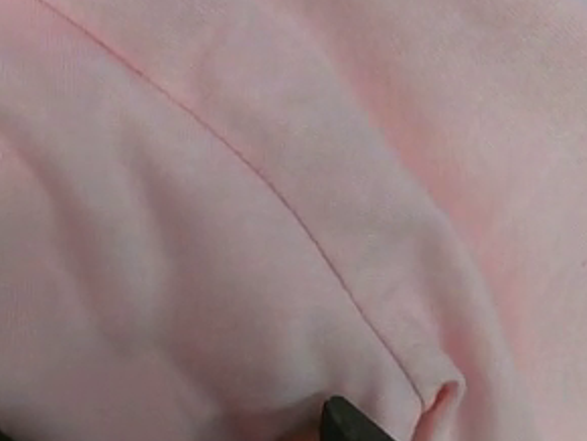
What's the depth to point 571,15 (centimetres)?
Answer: 15.8
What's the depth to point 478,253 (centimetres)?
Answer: 15.6
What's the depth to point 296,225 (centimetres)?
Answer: 13.9
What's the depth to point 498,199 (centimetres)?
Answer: 15.8
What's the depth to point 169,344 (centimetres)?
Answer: 13.5
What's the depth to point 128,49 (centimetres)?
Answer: 13.2
